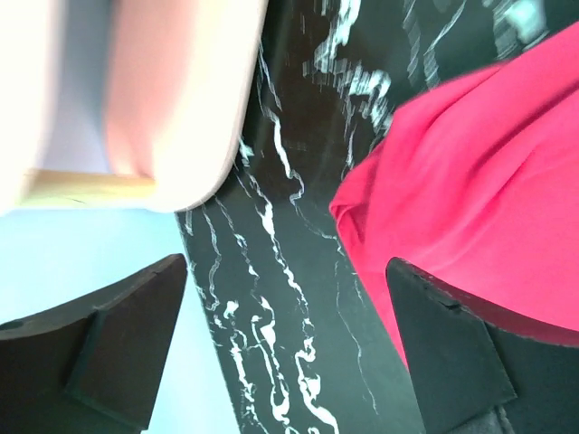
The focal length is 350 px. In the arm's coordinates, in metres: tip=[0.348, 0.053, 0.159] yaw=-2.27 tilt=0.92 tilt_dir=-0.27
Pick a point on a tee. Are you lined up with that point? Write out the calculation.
Tee: at (488, 163)
Where the gripper would land, going straight down: (377, 236)
Offset right in the picture: about 0.076 m
Offset up in the picture: about 0.055 m
Picture right, in the arm's axes = (cos(yaw), sin(yaw)) = (cos(-2.27), sin(-2.27)) = (-0.644, -0.765)
Picture up, in the arm's axes = (-sin(yaw), cos(yaw)) = (0.765, -0.644)
Move = offset right * picture right + offset up * picture up = 0.076 * (-0.644, -0.765) + 0.055 * (0.765, -0.644) = (-0.007, -0.094) m
New position = tip + move = (0.348, 0.053) + (-0.007, -0.094) = (0.341, -0.041) m
Distance to move = sqrt((-0.007)^2 + (-0.094)^2) = 0.094 m
Lined up (within 0.02 m)? 0.094 >= 0.02, so no
